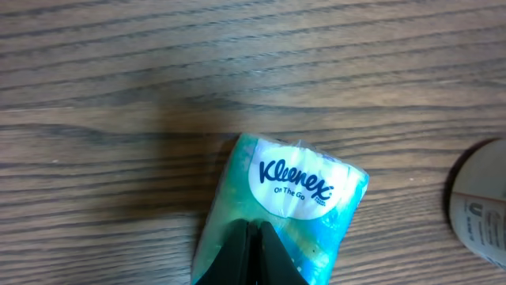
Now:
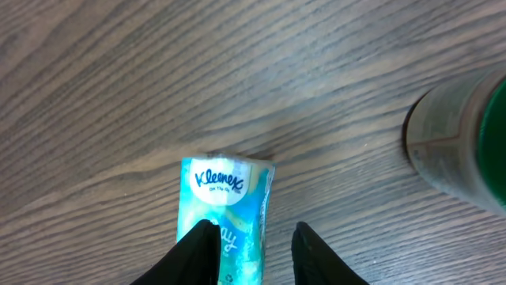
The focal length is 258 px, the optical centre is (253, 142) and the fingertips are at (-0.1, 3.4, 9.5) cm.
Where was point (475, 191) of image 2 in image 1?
out of view
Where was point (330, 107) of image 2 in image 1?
[393, 124]
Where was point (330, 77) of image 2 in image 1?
[405, 89]
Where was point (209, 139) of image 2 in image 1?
[231, 114]
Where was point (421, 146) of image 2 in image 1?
[491, 203]
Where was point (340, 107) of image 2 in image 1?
[403, 128]
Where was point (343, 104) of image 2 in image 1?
[408, 125]
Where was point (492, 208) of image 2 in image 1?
out of view
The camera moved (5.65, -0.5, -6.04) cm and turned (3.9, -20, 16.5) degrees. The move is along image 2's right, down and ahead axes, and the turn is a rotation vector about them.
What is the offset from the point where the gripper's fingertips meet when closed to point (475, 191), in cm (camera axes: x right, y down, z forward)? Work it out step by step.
In image 1: out of view, so can't triangulate
Depth by eye ≈ 9.9 cm
Right of the camera ≈ 8.7 cm
Down from the camera ≈ 1.9 cm
From the fingertips = (right, down, depth) − fingertips = (8.7, 1.9, 9.9) − (-0.1, 3.4, 9.5) = (8.8, -1.5, 0.4) cm
Would closing now pinch that exact spot? no
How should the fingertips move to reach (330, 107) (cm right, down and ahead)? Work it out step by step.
In image 1: (393, 124)
Lens distortion: small
With the camera's turn undone = (393, 124) rotated by (-3.9, 20, -16.5) degrees = (527, 72)
Parallax in x = 527 − 330 = 197 px
Pixels from centre = 527 − 253 = 274 px
Depth = (focal length × move right − pixels from centre × move ahead) ÷ parallax = (258 × 5.65 − 274 × (-6.04)) ÷ 197 = (1457.7 − (-1654.96)) ÷ 197 = 3112.66 ÷ 197 = 15.8 cm
Right of the camera = (x − centre x) × depth ÷ focal length = (330 − 253) × 15.8 ÷ 258 = 4.7 cm
Down from the camera = (y − centre y) × depth ÷ focal length = (107 − 142) × 15.8 ÷ 258 = -2.1 cm
From the fingertips = (right, down, depth) − fingertips = (4.7, -2.1, 15.8) − (-0.1, 3.4, 9.5) = (4.8, -5.5, 6.3) cm
Would closing now pinch that exact spot? no
